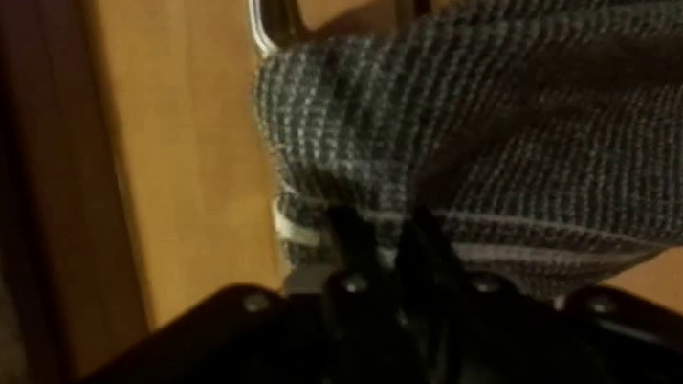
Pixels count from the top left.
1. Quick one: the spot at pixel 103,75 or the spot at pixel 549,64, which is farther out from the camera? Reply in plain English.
Looks like the spot at pixel 549,64.
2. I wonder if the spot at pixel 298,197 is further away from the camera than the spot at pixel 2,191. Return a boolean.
true
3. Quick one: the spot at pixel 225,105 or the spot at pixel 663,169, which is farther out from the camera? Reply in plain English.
That would be the spot at pixel 663,169.
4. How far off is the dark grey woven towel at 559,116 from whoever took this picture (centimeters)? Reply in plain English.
Depth: 19.4 centimetres.
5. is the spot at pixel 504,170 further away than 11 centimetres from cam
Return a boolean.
true
